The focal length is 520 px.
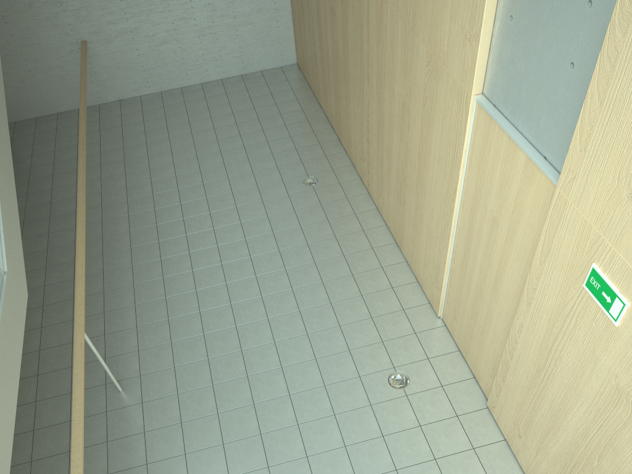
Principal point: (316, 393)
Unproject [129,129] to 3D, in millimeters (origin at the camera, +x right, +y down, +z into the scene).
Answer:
(-2698, -3829, 7603)

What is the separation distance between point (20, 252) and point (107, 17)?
18.8ft

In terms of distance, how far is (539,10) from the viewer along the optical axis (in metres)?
2.63

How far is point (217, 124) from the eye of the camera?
7483 mm

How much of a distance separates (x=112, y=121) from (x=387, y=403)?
21.1ft

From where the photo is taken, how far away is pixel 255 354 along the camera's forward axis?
4930 millimetres

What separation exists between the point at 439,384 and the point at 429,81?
234 cm

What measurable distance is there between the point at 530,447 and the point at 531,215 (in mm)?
1626

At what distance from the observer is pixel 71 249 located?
6.10 meters

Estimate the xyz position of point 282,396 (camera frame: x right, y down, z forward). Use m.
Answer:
(-0.30, 0.02, 4.62)

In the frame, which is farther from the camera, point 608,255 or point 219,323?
point 219,323

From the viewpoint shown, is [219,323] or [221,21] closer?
[219,323]

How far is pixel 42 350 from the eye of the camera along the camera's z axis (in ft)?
17.0

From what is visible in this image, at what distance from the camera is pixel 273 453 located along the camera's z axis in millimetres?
4298

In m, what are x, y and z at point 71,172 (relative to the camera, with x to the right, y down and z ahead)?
(-3.30, -2.99, 7.07)

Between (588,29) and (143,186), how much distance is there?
566 centimetres

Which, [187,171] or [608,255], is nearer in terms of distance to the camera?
[608,255]

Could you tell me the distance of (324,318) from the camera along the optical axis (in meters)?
5.12

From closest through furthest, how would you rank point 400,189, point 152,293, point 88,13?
point 400,189 < point 152,293 < point 88,13

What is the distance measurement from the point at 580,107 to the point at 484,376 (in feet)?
7.24

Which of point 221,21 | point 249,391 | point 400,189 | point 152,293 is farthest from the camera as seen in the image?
point 221,21

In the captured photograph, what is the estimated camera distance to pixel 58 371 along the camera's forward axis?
16.4ft

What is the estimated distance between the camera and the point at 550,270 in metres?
2.98
